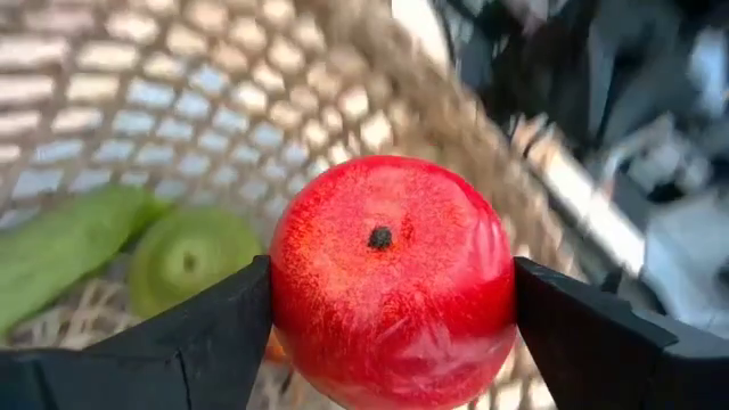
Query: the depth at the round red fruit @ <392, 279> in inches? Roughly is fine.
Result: 3 inches
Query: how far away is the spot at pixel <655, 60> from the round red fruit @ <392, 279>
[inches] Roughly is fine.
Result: 7 inches
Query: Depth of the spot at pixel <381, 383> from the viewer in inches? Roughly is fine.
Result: 3 inches
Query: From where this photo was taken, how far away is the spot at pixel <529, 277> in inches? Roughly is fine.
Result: 4 inches
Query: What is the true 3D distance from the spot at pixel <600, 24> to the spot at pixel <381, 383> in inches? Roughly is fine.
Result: 7 inches
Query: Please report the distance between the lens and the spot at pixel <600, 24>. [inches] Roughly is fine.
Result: 6 inches
